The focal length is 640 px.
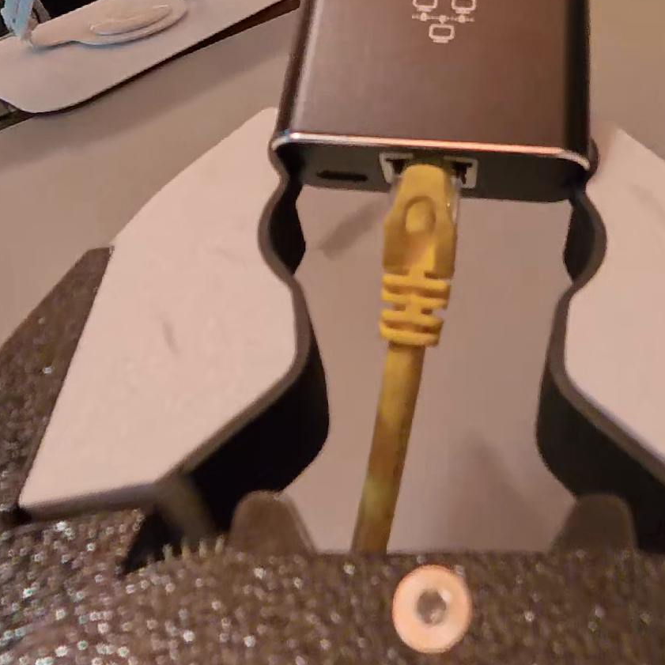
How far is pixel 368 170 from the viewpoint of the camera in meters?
0.107

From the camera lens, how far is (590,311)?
0.077 metres

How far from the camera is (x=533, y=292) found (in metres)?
0.231

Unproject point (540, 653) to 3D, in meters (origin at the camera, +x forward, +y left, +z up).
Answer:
(0.052, -0.016, -0.022)

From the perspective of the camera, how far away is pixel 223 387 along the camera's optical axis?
0.077 m

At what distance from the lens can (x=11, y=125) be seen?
0.422m

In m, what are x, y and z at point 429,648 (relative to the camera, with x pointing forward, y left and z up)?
(0.057, -0.008, -0.023)

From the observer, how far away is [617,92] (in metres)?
0.296

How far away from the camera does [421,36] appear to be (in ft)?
0.323

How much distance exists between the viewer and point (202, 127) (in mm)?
364

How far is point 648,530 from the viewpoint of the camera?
0.069 m
